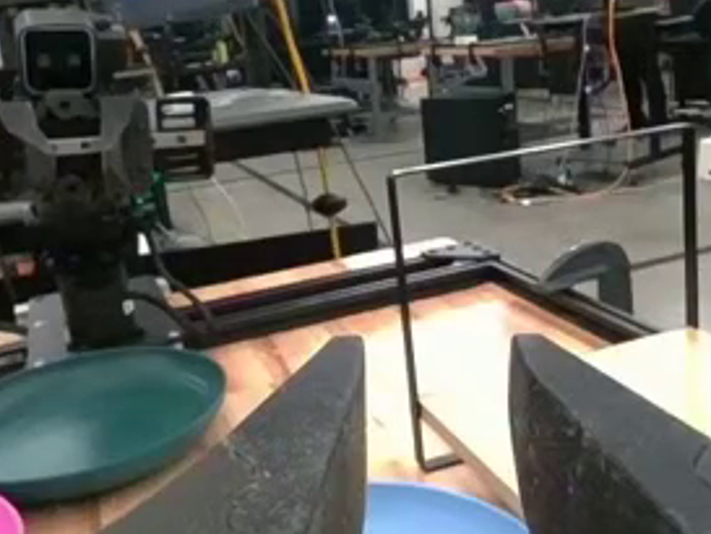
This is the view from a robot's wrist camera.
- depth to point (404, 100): 523.5 centimeters
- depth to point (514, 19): 483.7 centimeters
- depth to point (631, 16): 431.3 centimeters
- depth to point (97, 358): 66.5 centimeters
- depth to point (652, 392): 47.2 centimeters
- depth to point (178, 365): 63.9 centimeters
